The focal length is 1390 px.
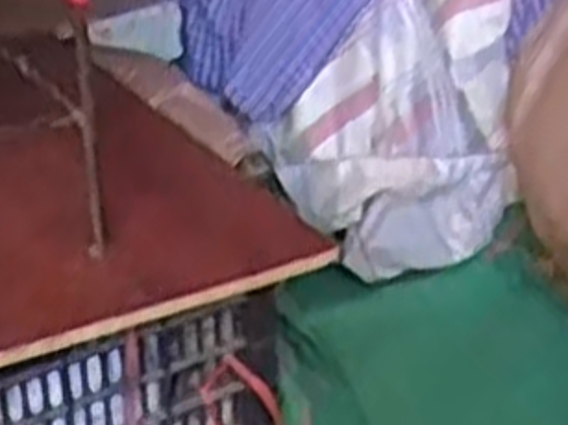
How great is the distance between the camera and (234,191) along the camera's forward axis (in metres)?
1.059

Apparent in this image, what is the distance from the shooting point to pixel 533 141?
1.438m

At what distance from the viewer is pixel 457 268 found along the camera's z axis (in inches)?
59.31

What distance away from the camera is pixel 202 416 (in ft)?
3.952

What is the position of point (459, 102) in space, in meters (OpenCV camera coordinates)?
(0.183, -0.114, 1.475)

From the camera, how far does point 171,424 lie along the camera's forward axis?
1.191 meters

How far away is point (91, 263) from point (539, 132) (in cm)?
61.7

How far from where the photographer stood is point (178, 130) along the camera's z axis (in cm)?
117.3

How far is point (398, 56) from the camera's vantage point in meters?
1.400

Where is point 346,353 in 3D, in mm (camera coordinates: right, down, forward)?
(61, 138, 1354)

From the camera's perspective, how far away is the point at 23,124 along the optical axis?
1.134 metres

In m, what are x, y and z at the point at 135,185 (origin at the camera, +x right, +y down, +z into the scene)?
(-0.114, -0.021, 1.064)

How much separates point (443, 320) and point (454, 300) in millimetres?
39

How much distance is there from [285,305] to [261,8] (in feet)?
0.985

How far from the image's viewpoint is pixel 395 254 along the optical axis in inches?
57.83
